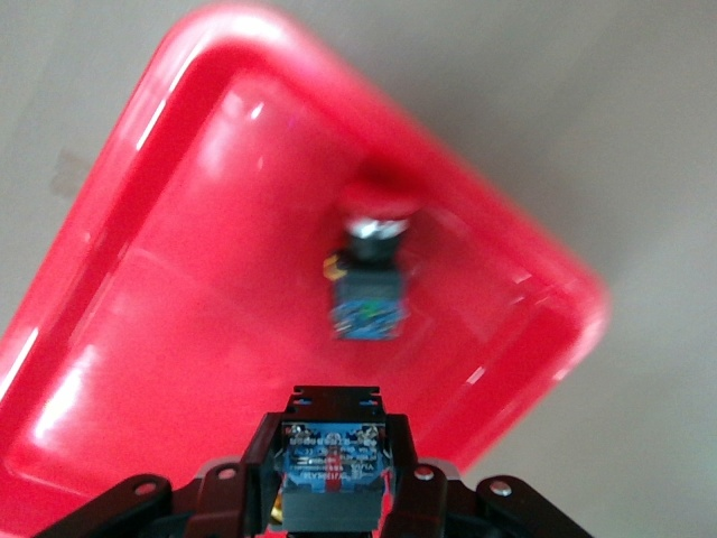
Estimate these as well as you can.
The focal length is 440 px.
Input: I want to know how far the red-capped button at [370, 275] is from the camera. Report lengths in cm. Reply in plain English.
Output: The red-capped button at [370, 275] lies at roughly 21cm from the camera.
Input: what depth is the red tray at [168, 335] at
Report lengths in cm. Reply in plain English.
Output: Judging by eye, the red tray at [168, 335] is 24cm from the camera.
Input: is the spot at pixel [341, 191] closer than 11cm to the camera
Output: Nope
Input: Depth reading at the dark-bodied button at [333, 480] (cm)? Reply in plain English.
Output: The dark-bodied button at [333, 480] sits 13cm from the camera.
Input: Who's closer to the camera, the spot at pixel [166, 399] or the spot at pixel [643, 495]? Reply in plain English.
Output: Of the spot at pixel [166, 399] and the spot at pixel [643, 495], the shallower in depth is the spot at pixel [166, 399].
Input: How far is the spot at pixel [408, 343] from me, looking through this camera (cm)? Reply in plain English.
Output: The depth at the spot at pixel [408, 343] is 26cm.
